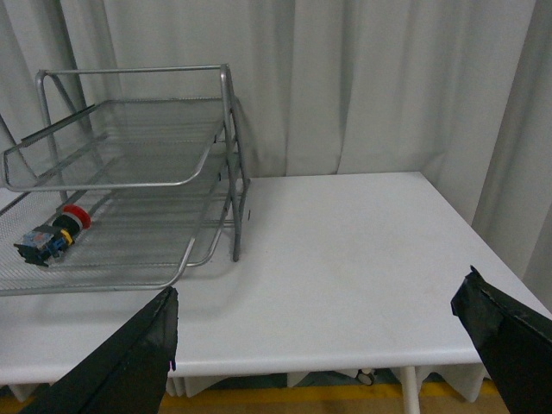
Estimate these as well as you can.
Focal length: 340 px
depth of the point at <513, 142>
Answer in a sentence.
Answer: The point at <513, 142> lies at roughly 0.719 m from the camera.
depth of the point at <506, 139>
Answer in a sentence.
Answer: The point at <506, 139> lies at roughly 0.715 m from the camera.
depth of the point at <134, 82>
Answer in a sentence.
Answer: The point at <134, 82> lies at roughly 0.637 m from the camera.
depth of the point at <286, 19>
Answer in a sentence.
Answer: The point at <286, 19> lies at roughly 0.613 m from the camera.
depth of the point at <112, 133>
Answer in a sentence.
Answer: The point at <112, 133> lies at roughly 0.684 m from the camera.
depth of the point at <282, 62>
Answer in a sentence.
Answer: The point at <282, 62> lies at roughly 0.657 m from the camera.
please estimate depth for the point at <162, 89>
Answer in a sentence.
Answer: Seen from the camera, the point at <162, 89> lies at a depth of 0.642 m.
